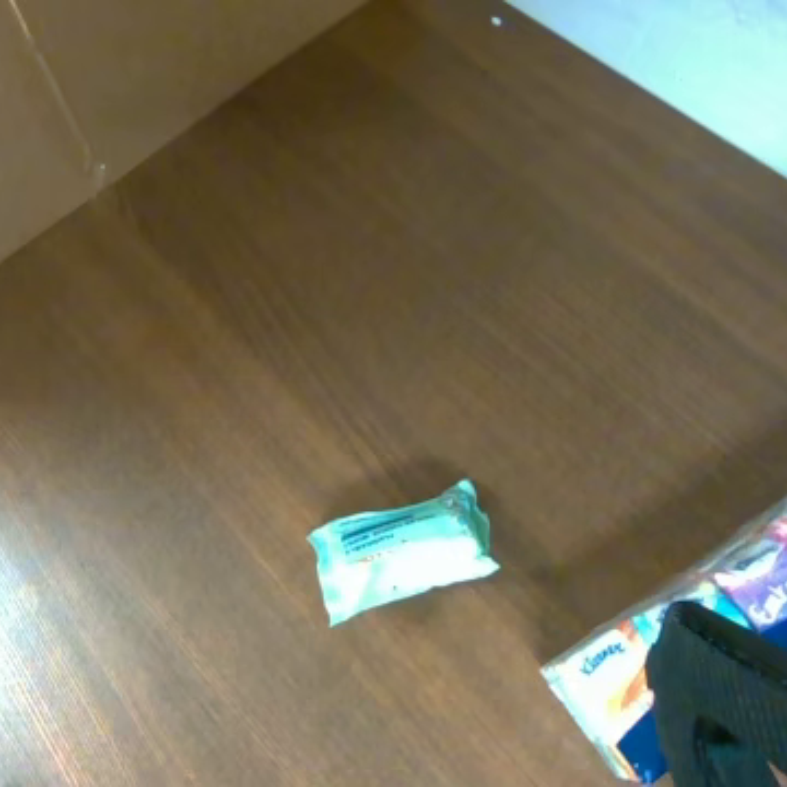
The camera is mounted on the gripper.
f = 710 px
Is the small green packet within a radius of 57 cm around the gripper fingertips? yes
